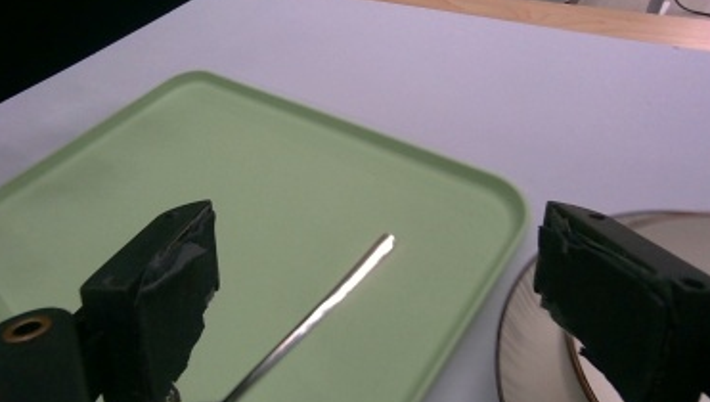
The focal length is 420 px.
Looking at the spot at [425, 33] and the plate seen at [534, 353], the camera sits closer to the plate seen at [534, 353].
